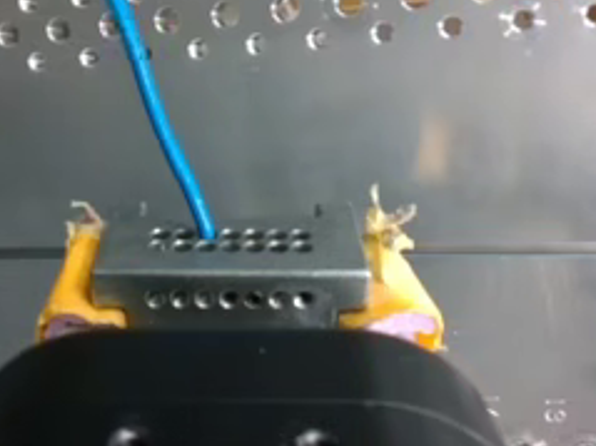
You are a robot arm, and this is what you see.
Input: how far away is the spot at pixel 78,163 from the camera in this shot
A: 26.3 centimetres B: 16.8 centimetres C: 41.2 centimetres
Output: A
Input: Let me know the depth of the grey connector at 225,280.
A: 51.1 centimetres B: 18.6 centimetres C: 11.2 centimetres D: 30.8 centimetres
Output: C
Input: Going by depth from the camera, is the spot at pixel 218,347 the nearer one relative to the spot at pixel 140,198?
A: Yes B: No
Output: A
Input: What distance is the spot at pixel 534,208 from the camera at?
A: 11.3 centimetres B: 50.5 centimetres C: 23.9 centimetres
Output: C
Input: How far is the spot at pixel 380,372 to the grey connector at 225,280?
A: 3.6 centimetres B: 15.7 centimetres C: 7.5 centimetres
Output: A
